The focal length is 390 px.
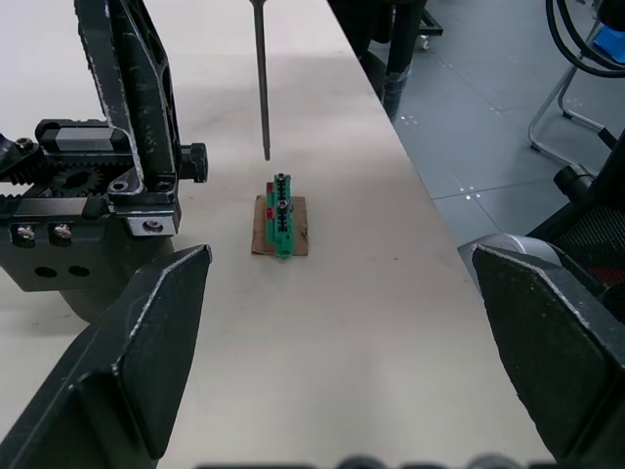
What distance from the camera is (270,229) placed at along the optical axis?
192 mm

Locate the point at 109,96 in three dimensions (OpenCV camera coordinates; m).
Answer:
(-0.053, -0.036, 0.101)

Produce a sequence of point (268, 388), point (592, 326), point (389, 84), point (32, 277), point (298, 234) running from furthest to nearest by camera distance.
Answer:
point (389, 84)
point (298, 234)
point (268, 388)
point (32, 277)
point (592, 326)

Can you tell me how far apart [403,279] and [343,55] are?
23.8cm

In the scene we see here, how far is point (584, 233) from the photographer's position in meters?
0.508

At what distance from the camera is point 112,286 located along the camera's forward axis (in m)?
0.126

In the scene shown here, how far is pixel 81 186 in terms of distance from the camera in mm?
128

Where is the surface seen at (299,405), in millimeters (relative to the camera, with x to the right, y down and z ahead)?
(-5, 66, 145)

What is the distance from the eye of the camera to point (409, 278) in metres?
0.187

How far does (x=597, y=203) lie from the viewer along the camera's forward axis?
48.4cm

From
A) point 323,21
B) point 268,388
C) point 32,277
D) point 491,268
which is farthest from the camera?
point 323,21

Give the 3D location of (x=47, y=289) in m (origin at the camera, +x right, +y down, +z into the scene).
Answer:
(-0.086, 0.019, 0.124)

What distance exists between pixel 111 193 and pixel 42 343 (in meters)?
0.080

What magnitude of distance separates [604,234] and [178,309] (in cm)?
56.5

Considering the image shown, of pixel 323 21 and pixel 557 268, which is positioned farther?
pixel 323 21

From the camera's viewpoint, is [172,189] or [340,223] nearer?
[172,189]

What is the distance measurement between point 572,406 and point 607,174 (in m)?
0.514

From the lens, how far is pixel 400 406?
0.482 feet

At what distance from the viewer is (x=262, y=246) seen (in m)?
0.193

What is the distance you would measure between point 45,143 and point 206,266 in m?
0.085

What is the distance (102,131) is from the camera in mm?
138

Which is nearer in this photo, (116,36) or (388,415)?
(116,36)
